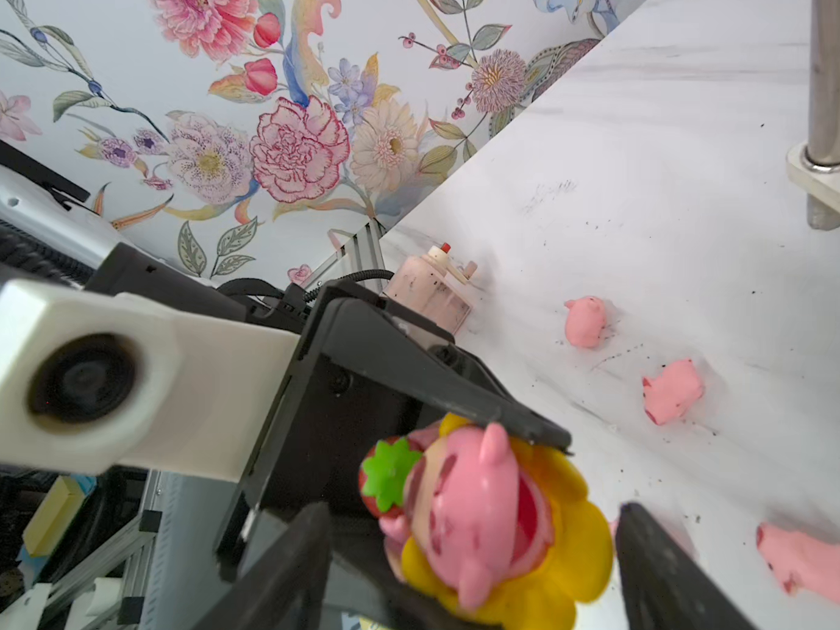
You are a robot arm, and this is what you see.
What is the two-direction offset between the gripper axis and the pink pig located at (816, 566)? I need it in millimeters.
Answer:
Move the gripper 179 millimeters right and 124 millimeters down.
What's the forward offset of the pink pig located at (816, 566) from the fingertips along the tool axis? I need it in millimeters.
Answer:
64 millimeters along the approach axis.
